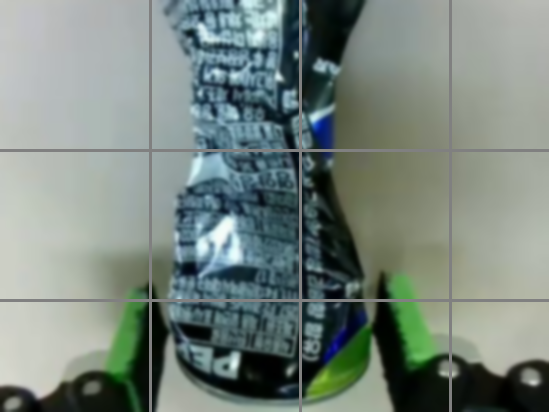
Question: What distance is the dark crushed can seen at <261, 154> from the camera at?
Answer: 10.6 cm

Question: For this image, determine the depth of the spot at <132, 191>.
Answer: 15.5 cm

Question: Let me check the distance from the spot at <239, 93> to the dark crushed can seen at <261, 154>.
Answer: 1.3 cm

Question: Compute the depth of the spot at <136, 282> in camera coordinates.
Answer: 16.6 cm

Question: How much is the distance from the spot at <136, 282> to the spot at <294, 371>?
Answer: 7.2 cm

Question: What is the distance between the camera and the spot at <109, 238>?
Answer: 16.0 cm

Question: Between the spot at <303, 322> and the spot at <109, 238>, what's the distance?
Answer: 7.6 cm

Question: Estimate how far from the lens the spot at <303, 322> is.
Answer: 11.2 cm

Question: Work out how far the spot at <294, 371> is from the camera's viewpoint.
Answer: 11.3 cm

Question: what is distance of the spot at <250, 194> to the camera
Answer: 10.9 cm

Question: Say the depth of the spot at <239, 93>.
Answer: 10.1 cm

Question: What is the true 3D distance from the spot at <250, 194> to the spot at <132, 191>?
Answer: 5.9 cm

